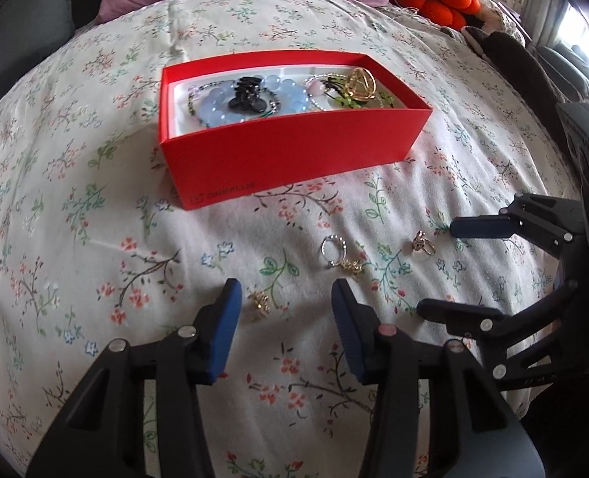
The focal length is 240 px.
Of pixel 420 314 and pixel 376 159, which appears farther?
pixel 376 159

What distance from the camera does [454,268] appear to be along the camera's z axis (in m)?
0.152

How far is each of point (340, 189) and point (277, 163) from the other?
4.9 cm

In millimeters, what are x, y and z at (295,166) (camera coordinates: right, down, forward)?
(1, -44, 143)

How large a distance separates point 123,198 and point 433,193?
0.767ft

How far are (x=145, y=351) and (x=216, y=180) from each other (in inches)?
3.72

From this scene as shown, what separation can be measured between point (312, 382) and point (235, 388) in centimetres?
4.0

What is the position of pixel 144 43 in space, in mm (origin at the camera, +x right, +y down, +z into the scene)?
(-206, -268, 200)

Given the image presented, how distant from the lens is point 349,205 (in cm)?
15.6

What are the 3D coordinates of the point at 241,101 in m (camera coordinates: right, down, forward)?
(-0.032, -0.084, 0.129)

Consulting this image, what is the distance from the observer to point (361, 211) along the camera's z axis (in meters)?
0.156

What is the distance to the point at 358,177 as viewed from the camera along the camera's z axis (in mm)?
168

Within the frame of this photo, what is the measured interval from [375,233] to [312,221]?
1.71 inches

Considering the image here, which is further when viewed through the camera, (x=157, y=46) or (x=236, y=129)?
(x=157, y=46)

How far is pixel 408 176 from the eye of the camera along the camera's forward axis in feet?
0.582

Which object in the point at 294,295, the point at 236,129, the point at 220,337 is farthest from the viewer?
the point at 294,295

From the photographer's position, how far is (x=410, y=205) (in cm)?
16.9

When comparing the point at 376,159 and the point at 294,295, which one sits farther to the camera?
the point at 376,159

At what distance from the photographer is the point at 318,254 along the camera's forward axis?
14.1 centimetres

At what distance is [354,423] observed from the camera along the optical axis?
101 mm

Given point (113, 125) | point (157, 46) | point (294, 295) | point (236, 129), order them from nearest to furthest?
point (236, 129) → point (294, 295) → point (113, 125) → point (157, 46)

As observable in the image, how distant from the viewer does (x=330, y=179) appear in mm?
165

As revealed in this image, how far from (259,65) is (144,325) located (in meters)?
0.196
